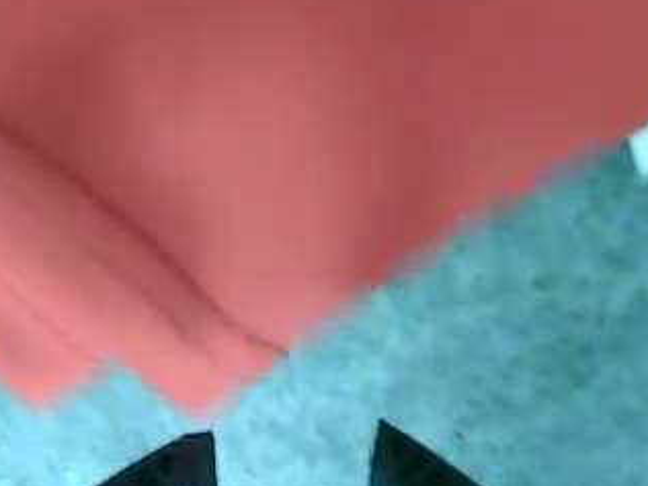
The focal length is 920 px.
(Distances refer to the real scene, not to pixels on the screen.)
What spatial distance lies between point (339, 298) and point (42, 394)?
0.050 metres

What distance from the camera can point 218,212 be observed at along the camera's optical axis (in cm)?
13.4

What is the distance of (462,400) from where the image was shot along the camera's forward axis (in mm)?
162

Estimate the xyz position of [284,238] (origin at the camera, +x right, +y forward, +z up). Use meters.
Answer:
(-0.006, 0.138, 0.001)

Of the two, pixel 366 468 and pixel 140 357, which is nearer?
pixel 140 357

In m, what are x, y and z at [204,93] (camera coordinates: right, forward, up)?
(-0.016, 0.124, 0.020)

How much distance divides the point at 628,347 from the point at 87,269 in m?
0.093

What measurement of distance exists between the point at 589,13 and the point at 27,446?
10.9 cm

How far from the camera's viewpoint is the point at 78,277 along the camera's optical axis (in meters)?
0.135

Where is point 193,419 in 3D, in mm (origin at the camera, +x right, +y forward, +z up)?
(-22, 154, -30)

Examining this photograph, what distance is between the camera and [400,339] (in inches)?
6.05

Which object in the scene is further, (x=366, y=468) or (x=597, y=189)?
(x=366, y=468)

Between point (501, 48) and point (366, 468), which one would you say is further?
point (366, 468)

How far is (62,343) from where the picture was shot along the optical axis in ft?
0.462

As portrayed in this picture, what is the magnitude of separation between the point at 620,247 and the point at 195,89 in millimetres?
73

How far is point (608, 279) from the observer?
15.4 cm

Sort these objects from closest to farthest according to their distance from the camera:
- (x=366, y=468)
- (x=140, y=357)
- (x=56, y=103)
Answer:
(x=56, y=103) → (x=140, y=357) → (x=366, y=468)

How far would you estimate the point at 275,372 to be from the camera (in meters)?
0.152

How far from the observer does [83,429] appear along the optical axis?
5.94 inches

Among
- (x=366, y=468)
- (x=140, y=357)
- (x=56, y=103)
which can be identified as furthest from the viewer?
(x=366, y=468)

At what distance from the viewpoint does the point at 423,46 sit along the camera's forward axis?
12.7cm

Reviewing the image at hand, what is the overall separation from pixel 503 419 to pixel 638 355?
2.6 cm
